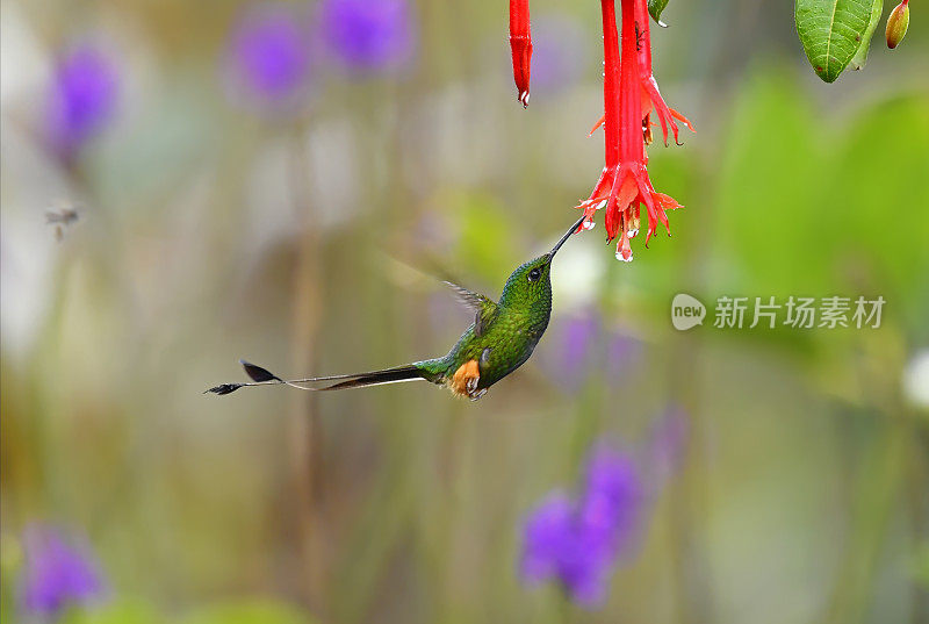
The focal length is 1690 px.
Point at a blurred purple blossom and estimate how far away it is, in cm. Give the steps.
Position in the image: (587, 529)
Endpoints: (538, 582), (631, 457)
Span in the image = sqrt((631 - 538)^2 + (582 - 457)^2) = 156 px
Physical span ≈ 6.9 cm
Depth = focal length * physical span / span in the image = 1690 * 6.9 / 156 = 74.8 cm
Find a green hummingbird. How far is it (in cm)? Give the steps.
Position in the image: (474, 346)
Endpoints: (209, 392), (551, 308)
Span in the image = sqrt((551 - 209)^2 + (392 - 308)^2) = 352 px
Physical span ≈ 9.9 cm
Depth = focal length * physical span / span in the image = 1690 * 9.9 / 352 = 47.5 cm
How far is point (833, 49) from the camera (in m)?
0.38
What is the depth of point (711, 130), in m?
0.82
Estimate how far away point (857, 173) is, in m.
0.67
